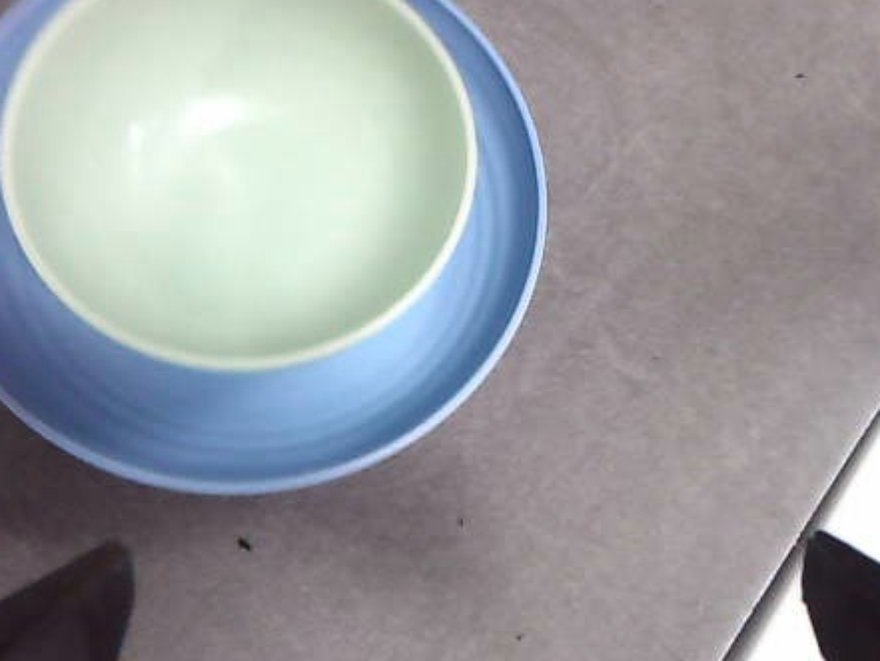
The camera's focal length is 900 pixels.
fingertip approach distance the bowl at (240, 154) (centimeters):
21.2
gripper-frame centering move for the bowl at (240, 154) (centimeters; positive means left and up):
+8.1, +2.3
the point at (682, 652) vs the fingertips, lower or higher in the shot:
lower
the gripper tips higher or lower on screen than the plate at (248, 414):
lower
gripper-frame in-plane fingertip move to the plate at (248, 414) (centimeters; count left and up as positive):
+7.4, -5.4
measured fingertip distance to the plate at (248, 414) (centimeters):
18.7
